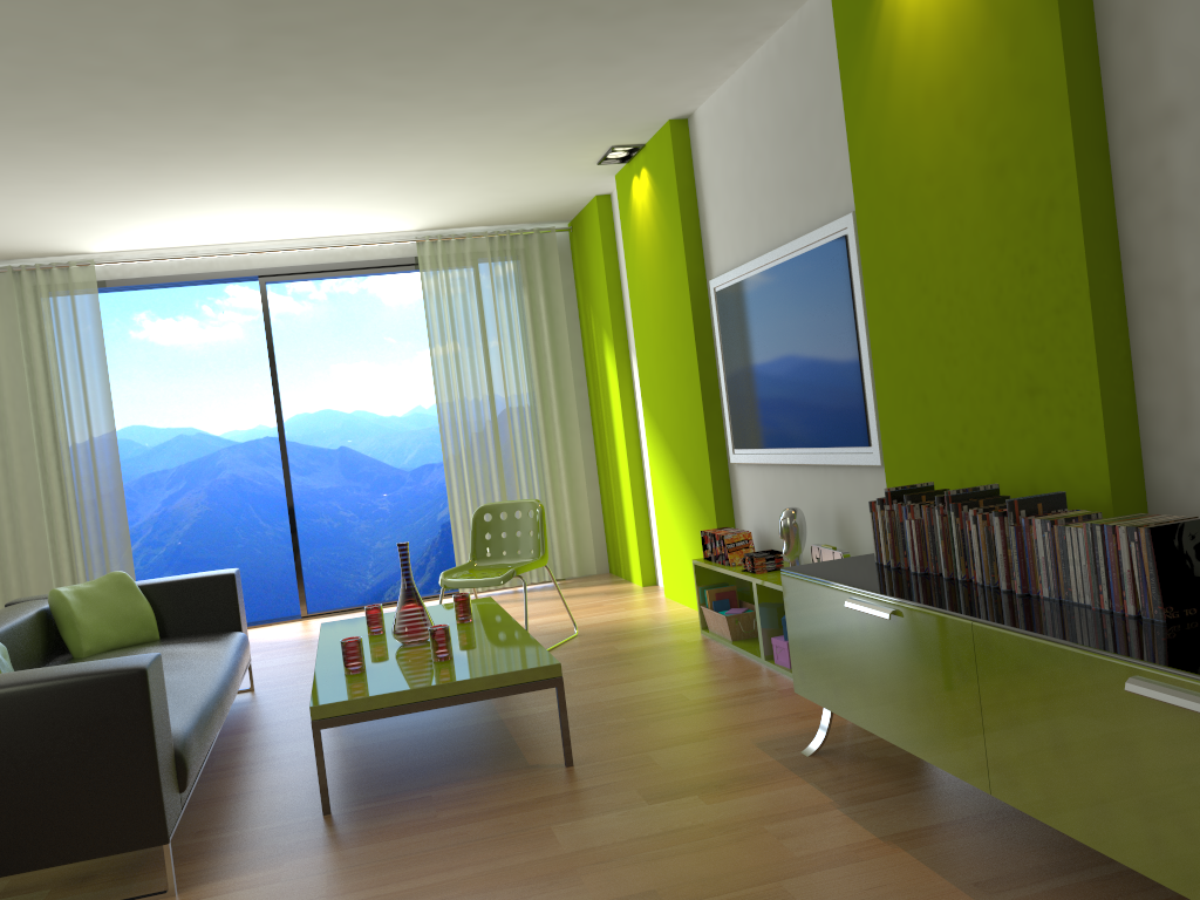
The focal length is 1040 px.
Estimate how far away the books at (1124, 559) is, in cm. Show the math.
Endpoints: (1127, 515), (1127, 615)
Real size ≈ 22.0 cm
Size in pixels = 615 - 515 = 100 px
Depth = focal length · real size / size in pixels = 1040 · 22.0 / 100 = 228.8 cm
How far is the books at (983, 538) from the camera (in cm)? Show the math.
Endpoints: (978, 487), (984, 585)
Real size ≈ 26.7 cm
Size in pixels = √((984 - 978)² + (585 - 487)²) = 98 px
Depth = focal length · real size / size in pixels = 1040 · 26.7 / 98 = 283.3 cm
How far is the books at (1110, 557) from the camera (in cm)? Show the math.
Endpoints: (1134, 514), (1126, 615)
Real size ≈ 22.3 cm
Size in pixels = √((1134 - 1126)² + (615 - 514)²) = 101 px
Depth = focal length · real size / size in pixels = 1040 · 22.3 / 101 = 229.6 cm
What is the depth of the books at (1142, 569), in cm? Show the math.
Endpoints: (1150, 514), (1150, 618)
Real size ≈ 21.9 cm
Size in pixels = 618 - 514 = 104 px
Depth = focal length · real size / size in pixels = 1040 · 21.9 / 104 = 219.0 cm
